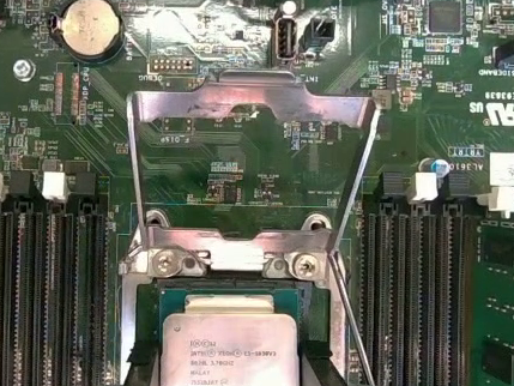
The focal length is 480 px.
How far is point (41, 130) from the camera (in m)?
0.164
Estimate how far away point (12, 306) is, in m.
0.160
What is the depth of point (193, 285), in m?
0.158
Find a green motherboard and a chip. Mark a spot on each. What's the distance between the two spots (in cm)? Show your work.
Green motherboard: at (416, 43), depth ≈ 16.5 cm
Chip: at (446, 13), depth ≈ 16.5 cm
Difference in the image plane ≈ 1.5 cm
Depth difference = 16.5 - 16.5 = 0.0 cm
Distance = √(difference in the image plane² + depth difference²) = √(1.5² + 0.0²) = 1.5 cm
